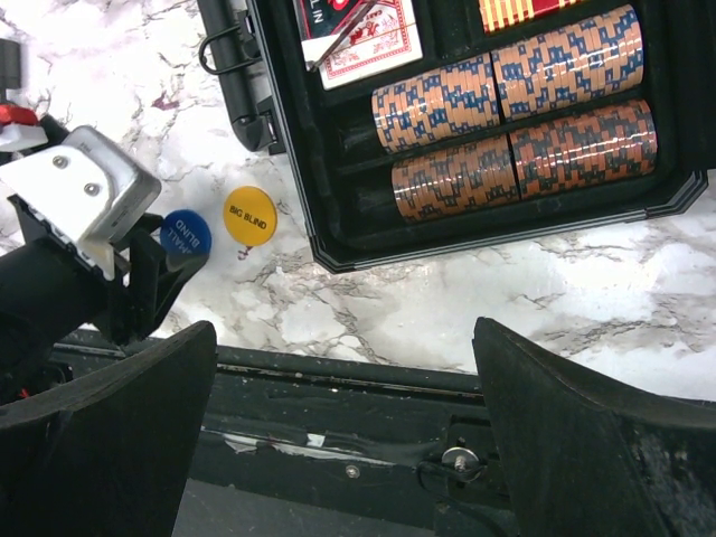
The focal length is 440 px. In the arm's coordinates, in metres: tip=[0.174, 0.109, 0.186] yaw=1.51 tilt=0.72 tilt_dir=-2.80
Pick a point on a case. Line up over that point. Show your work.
Case: pixel (324, 128)
Going straight down, the gripper lands at: (420, 261)
Error right in the image ≈ -0.067 m
Error up in the image ≈ 0.082 m
Image right, in the arm's axes = (cos(yaw), sin(yaw)) = (cos(1.51), sin(1.51)) = (0.061, 0.998)
Image up, in the arm's axes = (-sin(yaw), cos(yaw)) = (-0.998, 0.061)
Move = error right × image right + error up × image up = -0.067 × (0.061, 0.998) + 0.082 × (-0.998, 0.061) = (-0.086, -0.062) m
New position = tip + move = (0.174, 0.109) + (-0.086, -0.062) = (0.088, 0.047) m
Distance to move = √((-0.086)² + (-0.062)²) = 0.106 m
Lined up before the move (within 0.02 m)? 0.106 ≥ 0.02, so no
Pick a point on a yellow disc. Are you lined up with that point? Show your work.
Yellow disc: pixel (250, 209)
Going straight down, the gripper lands at: (420, 261)
Error right in the image ≈ -0.147 m
Error up in the image ≈ 0.026 m
Image right, in the arm's axes = (cos(yaw), sin(yaw)) = (cos(1.51), sin(1.51)) = (0.061, 0.998)
Image up, in the arm's axes = (-sin(yaw), cos(yaw)) = (-0.998, 0.061)
Move = error right × image right + error up × image up = -0.147 × (0.061, 0.998) + 0.026 × (-0.998, 0.061) = (-0.035, -0.145) m
New position = tip + move = (0.174, 0.109) + (-0.035, -0.145) = (0.139, -0.036) m
Distance to move = √((-0.035)² + (-0.145)²) = 0.149 m
Lined up (within 0.02 m)? 0.149 ≥ 0.02, so no
